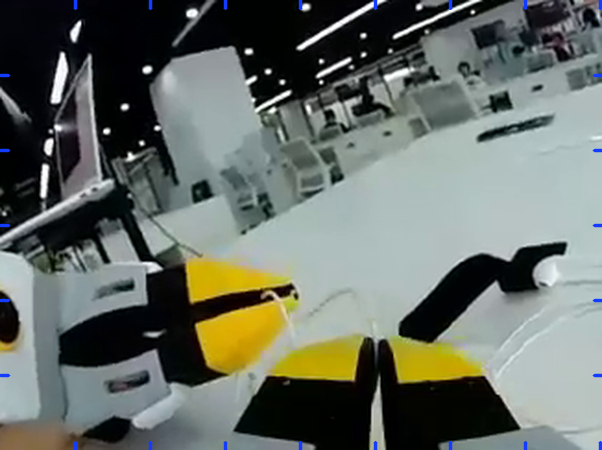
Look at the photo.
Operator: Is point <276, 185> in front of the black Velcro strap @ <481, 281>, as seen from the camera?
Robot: no
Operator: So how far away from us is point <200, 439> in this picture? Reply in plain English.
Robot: Estimated at 0.18 meters.
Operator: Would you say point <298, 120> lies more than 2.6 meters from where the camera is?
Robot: yes
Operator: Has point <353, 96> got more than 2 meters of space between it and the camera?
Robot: yes
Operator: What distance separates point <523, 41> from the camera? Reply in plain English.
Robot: Somewhere near 3.94 meters.
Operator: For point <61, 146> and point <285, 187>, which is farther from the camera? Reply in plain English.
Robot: I think point <285, 187>.
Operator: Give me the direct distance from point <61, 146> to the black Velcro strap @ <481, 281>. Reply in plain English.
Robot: The distance is about 0.97 meters.
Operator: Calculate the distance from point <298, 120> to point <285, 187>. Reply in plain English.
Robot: Straight line: 1.64 meters.
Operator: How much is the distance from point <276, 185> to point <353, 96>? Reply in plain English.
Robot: Straight line: 1.78 meters.
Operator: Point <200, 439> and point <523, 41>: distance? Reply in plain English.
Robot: It's about 5.27 meters.
